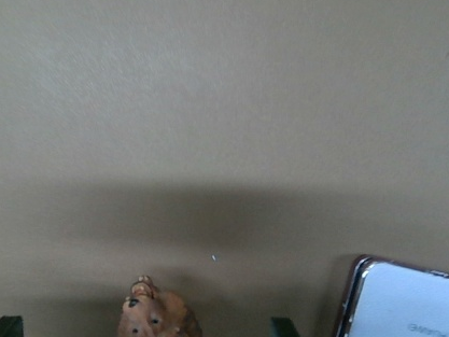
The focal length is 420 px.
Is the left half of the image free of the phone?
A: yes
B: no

A: yes

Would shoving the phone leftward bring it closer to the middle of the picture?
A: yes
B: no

A: yes

